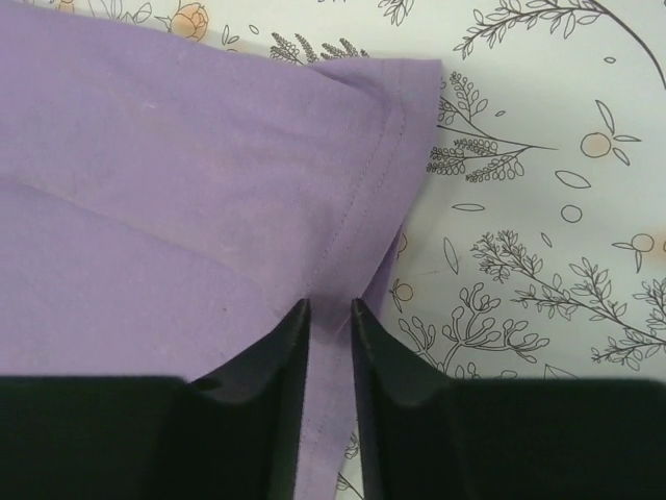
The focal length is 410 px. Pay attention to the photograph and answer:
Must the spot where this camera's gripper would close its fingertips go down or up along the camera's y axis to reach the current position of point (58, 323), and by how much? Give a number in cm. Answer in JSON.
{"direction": "down", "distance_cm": 2.0}

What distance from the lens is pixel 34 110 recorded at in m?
0.199

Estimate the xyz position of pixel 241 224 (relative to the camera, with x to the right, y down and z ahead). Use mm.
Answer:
(-38, -12, 170)

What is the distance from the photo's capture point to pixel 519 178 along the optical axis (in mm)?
140

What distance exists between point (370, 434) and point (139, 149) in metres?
0.163

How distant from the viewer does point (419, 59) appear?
139 millimetres

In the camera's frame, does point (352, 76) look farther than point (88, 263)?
No

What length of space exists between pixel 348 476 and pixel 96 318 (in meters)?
0.152

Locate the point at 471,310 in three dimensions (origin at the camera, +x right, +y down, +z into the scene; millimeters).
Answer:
(52, 21, 152)

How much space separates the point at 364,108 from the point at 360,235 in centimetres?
4.5

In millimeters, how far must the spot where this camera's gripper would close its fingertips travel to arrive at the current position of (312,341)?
32

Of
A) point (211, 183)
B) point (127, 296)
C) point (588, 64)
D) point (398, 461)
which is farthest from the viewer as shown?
point (127, 296)

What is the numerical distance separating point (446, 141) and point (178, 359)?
0.524 ft

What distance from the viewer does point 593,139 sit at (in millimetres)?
131

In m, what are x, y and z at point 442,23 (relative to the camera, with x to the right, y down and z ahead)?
(0.038, -0.080, 0.140)

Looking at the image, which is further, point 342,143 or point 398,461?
point 342,143

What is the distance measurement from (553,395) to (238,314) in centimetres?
16.4

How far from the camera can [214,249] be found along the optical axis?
0.179m

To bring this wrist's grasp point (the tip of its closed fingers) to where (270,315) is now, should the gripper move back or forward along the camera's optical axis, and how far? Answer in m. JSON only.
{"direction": "forward", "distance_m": 0.031}

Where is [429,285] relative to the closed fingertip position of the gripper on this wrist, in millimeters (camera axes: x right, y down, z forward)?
(38, -7, 7)

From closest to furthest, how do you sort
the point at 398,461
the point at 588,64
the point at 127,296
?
1. the point at 398,461
2. the point at 588,64
3. the point at 127,296

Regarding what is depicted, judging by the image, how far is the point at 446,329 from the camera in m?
0.156

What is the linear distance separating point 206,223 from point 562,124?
14.0 centimetres

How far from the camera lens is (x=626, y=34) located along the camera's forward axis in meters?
0.123

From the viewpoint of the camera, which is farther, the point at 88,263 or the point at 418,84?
the point at 88,263

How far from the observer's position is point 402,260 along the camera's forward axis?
0.518 feet

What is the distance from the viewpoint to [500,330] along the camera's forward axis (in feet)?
0.491
